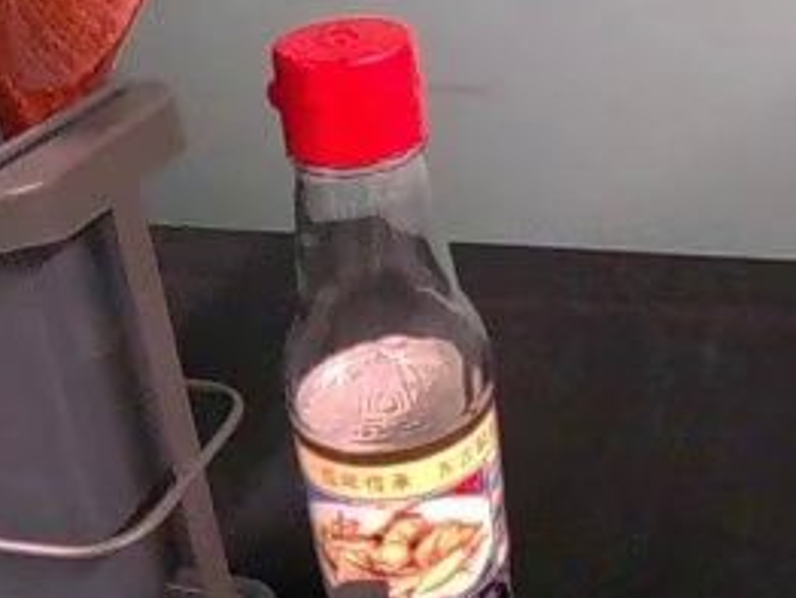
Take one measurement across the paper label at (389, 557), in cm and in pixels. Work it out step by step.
Physical span ~ 4.8 cm
Edge pixels: (324, 569), (510, 536)
Span in the image = sqrt((510 - 324)**2 + (569 - 536)**2) = 189 px
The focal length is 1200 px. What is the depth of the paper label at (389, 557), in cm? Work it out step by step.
Distance = focal length * physical span / span in the image = 1200 * 4.8 / 189 = 30.5 cm
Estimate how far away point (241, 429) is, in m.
0.42
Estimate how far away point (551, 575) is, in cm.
35.4
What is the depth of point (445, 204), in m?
0.87
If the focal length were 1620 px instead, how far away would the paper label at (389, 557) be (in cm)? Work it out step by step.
Distance = focal length * physical span / span in the image = 1620 * 4.8 / 189 = 41.1 cm
